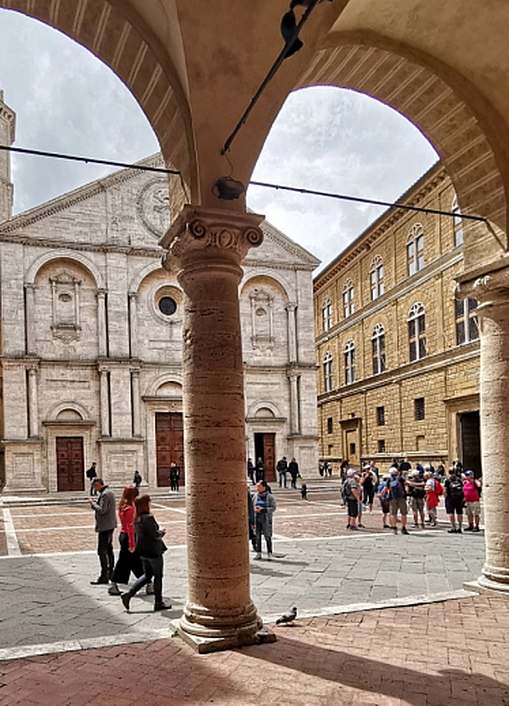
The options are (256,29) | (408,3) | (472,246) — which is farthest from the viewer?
(472,246)

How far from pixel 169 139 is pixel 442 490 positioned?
42.7 feet

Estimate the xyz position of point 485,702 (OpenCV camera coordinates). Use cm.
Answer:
(160, 246, 392)

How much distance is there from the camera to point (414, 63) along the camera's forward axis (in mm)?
7029

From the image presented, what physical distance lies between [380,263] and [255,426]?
11.2 metres

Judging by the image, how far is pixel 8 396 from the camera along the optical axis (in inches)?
952

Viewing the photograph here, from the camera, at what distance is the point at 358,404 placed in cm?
3247

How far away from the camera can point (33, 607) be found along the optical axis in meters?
6.12

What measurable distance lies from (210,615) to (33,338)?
74.9 feet

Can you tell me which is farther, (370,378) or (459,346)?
(370,378)

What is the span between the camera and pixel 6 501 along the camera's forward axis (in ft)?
70.5

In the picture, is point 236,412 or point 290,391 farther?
point 290,391

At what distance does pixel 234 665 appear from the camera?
14.3ft

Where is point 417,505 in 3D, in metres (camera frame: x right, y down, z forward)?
(3.98, 3.83, 13.98)

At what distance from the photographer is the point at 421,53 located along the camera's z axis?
23.0 feet

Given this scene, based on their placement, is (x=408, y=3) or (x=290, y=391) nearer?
(x=408, y=3)

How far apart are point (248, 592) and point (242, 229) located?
3.44m

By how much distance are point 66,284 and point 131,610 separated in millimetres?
22743

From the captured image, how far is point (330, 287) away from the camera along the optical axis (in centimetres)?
3736

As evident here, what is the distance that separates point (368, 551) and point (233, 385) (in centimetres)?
650

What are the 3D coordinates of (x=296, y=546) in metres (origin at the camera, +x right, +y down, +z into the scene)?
(0.81, 3.94, 11.07)

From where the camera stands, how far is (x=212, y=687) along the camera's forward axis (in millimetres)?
3948

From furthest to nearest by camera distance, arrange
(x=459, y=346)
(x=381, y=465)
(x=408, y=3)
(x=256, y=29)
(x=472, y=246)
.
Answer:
1. (x=381, y=465)
2. (x=459, y=346)
3. (x=472, y=246)
4. (x=408, y=3)
5. (x=256, y=29)
